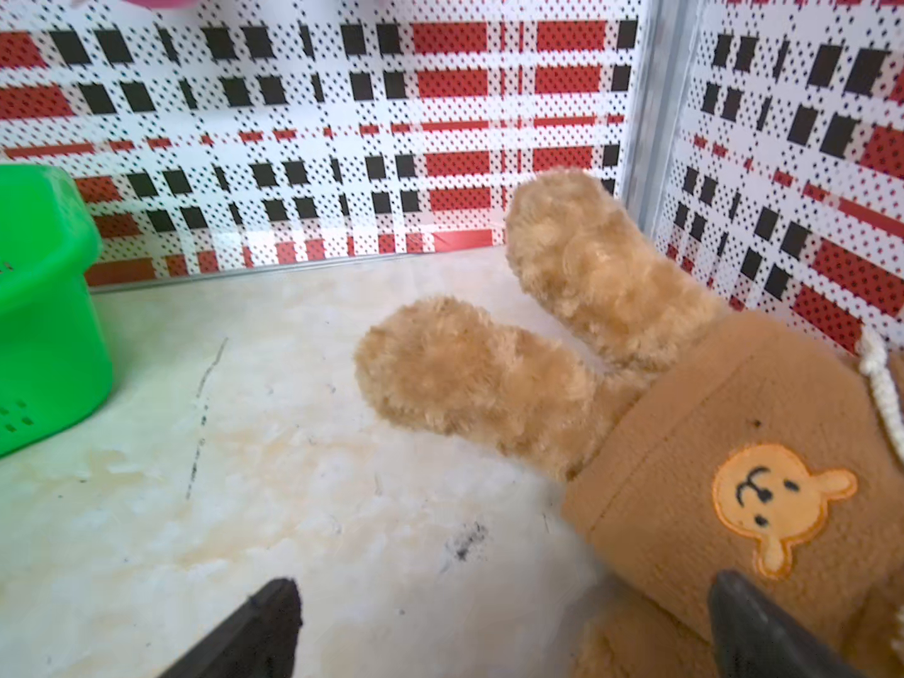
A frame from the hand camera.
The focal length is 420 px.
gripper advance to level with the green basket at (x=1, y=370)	13.6 cm
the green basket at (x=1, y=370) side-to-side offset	26.4 cm left
